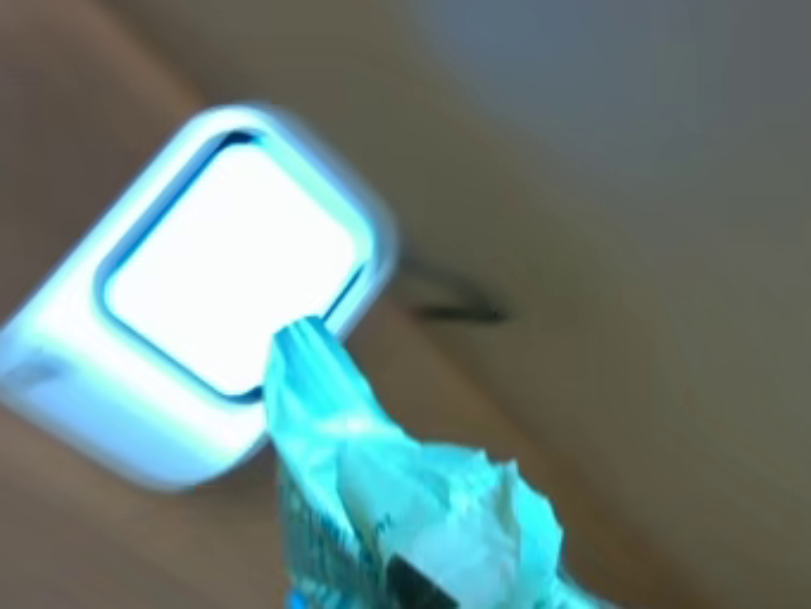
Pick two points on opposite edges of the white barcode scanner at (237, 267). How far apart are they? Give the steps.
True size ~ 15.2 cm
Opposite edges: (74, 446), (335, 160)
Apparent size = sqrt((335 - 74)**2 + (446 - 160)**2) = 387 px
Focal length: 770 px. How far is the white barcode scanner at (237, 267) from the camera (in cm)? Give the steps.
Distance = focal length * true size / apparent size = 770 * 15.2 / 387 = 30.2 cm
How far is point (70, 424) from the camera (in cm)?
29.3
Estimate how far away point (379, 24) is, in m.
0.303
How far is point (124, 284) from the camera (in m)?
0.256
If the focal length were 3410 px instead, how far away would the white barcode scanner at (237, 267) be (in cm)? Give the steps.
Distance = focal length * true size / apparent size = 3410 * 15.2 / 387 = 133.9 cm
